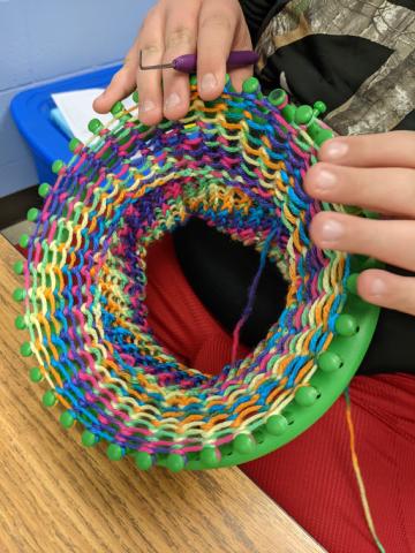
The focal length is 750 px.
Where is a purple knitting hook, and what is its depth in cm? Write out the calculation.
Pixel: (193, 61)
Edge pixels: (140, 66), (258, 58)
Apparent size = sqrt((258 - 140)^2 + (66 - 58)^2) = 118 px
Real size ≈ 9.5 cm
Depth = focal length * real size / apparent size = 750 * 9.5 / 118 = 60.4 cm
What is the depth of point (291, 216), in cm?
52.3
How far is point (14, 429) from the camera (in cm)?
57.3
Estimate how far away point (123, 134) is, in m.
0.550
